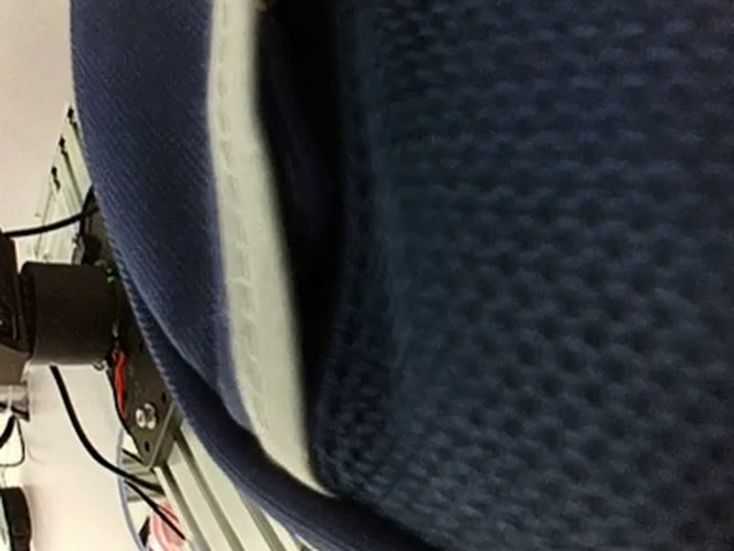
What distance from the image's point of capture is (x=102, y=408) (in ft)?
1.443

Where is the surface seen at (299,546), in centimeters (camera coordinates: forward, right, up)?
(26.2, -3.1, -11.6)

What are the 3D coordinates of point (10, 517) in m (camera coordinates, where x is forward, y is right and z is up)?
(0.598, -0.387, -0.259)

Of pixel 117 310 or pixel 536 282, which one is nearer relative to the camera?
pixel 536 282

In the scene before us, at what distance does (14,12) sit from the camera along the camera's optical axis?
40.1cm

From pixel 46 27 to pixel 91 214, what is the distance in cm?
14.8

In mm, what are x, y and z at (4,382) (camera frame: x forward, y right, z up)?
(335, -211, -62)

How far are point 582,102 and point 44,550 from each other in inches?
28.38

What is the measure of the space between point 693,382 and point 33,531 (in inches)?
29.76

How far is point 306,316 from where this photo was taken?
0.059m

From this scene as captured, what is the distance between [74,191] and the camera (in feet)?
1.576

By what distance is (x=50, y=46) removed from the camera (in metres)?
0.437

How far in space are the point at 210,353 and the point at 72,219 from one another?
424mm

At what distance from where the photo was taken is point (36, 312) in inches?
13.33

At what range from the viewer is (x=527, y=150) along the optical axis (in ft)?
0.153

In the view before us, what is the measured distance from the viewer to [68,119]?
19.66 inches

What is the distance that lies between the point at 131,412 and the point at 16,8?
0.974 ft

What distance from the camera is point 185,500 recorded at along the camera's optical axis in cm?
33.8

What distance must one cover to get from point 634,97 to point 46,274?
370 millimetres

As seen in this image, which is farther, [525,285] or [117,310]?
[117,310]
